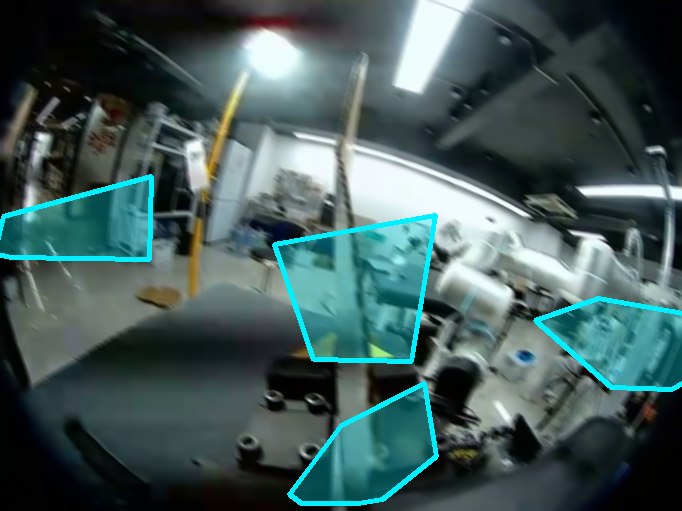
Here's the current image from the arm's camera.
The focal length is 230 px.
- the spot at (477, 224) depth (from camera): 4.6 metres
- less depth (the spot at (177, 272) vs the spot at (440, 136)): the spot at (177, 272)
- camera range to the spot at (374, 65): 2.3 metres
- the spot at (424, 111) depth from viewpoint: 3.3 metres
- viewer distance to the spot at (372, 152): 4.5 metres
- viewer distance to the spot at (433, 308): 1.3 metres
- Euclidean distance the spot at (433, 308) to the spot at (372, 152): 4.1 metres
